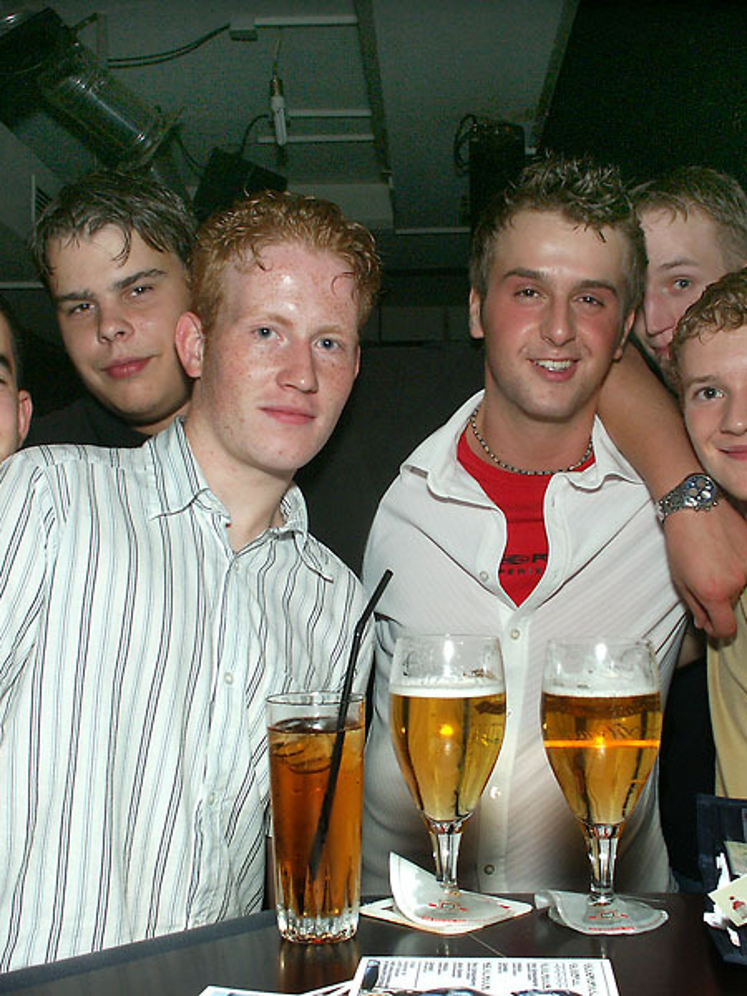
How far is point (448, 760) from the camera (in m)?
0.960
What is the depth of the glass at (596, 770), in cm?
97.2
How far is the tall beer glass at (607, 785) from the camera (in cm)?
97.2
